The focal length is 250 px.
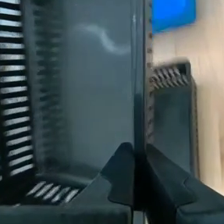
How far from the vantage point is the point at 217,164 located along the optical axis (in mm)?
277

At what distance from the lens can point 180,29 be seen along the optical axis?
1.057 ft

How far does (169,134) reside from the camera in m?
0.315

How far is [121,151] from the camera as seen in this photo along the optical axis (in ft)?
0.309

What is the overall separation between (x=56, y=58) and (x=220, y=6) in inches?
8.43

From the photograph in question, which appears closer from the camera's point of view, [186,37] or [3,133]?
[3,133]

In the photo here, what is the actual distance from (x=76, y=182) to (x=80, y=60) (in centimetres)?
8.8

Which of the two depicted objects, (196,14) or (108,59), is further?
(196,14)

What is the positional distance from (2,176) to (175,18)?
0.850ft

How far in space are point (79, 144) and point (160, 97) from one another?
170mm

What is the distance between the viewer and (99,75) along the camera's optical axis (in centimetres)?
17.7

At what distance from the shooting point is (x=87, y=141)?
7.17 inches

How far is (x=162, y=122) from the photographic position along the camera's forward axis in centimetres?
32.2

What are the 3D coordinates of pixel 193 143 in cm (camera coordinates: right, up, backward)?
(8.7, -3.3, -26.7)

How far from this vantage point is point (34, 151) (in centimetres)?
19.2

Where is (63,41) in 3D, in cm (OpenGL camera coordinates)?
(-3.5, 5.1, -18.5)

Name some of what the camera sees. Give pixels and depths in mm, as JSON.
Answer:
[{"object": "held black basket", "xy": [51, 86], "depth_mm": 191}, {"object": "far-edge blue basket", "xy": [173, 0], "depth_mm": 312}]

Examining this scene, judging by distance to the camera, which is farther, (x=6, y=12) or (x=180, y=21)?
(x=180, y=21)
